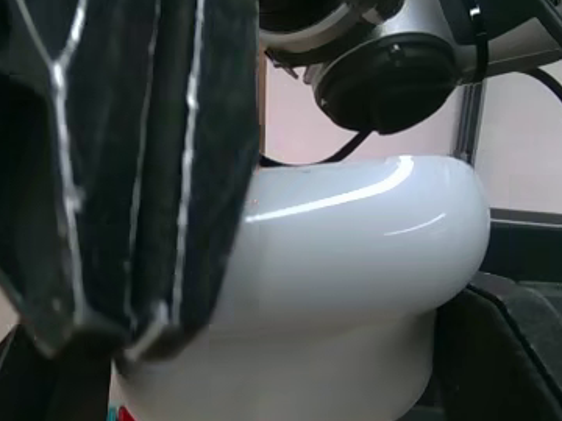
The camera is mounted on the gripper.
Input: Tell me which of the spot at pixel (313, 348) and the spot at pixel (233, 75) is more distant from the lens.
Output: Comparing the spot at pixel (233, 75) and the spot at pixel (313, 348), the more distant object is the spot at pixel (313, 348).
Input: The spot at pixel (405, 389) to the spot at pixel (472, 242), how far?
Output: Going straight from the spot at pixel (405, 389) to the spot at pixel (472, 242) covers 2.8 cm.
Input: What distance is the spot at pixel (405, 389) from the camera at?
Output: Seen from the camera, the spot at pixel (405, 389) lies at a depth of 9.5 cm.
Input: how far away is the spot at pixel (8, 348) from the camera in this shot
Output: The spot at pixel (8, 348) sits 7.0 cm from the camera.
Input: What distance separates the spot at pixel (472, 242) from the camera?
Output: The distance from the camera to the spot at pixel (472, 242) is 8.0 cm.
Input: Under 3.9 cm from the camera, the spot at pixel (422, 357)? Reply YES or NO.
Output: NO
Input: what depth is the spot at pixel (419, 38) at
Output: The spot at pixel (419, 38) lies at roughly 26.7 cm from the camera.
